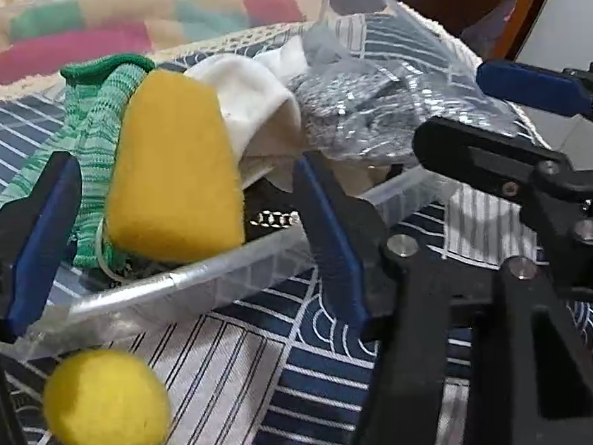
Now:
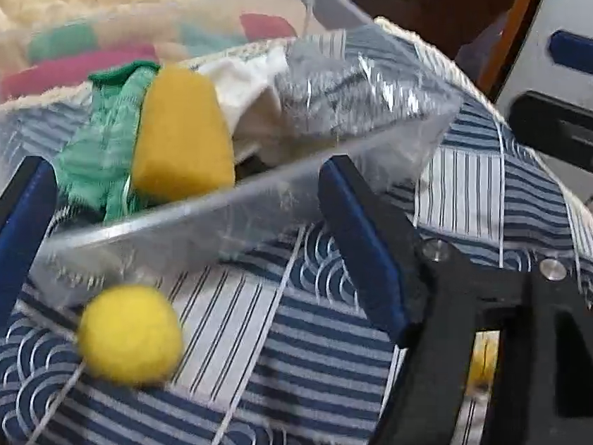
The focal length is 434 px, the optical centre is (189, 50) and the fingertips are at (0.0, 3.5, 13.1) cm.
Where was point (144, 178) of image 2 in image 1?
[123, 212]
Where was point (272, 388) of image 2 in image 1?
out of view
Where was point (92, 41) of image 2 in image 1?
[78, 18]
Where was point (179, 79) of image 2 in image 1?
[172, 83]
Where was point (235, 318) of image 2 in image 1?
[234, 380]
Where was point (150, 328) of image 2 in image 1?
[131, 403]
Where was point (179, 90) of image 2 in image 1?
[172, 98]
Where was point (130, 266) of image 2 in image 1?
[108, 314]
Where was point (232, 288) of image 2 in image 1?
[231, 344]
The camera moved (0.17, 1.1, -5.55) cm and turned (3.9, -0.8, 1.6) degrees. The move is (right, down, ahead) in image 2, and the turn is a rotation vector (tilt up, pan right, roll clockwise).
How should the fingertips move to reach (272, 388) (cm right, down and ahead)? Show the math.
In image 1: out of view, so can't triangulate
Depth ≈ 15.8 cm
Right of the camera ≈ 4.0 cm
Down from the camera ≈ 16.1 cm
Offset = (right, down, depth) - fingertips = (4.0, 16.1, 15.8) - (0.0, 3.5, 13.1) = (4.0, 12.6, 2.7) cm
If I closed now, would that point be between the fingertips? no
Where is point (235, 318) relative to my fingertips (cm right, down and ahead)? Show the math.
In image 1: (234, 380)
Lens distortion: too large to triangulate
Depth ≈ 19.0 cm
Right of the camera ≈ 2.4 cm
Down from the camera ≈ 13.6 cm
Offset = (right, down, depth) - fingertips = (2.4, 13.6, 19.0) - (0.0, 3.5, 13.1) = (2.4, 10.1, 5.9) cm
If I closed now, would that point be between the fingertips? no
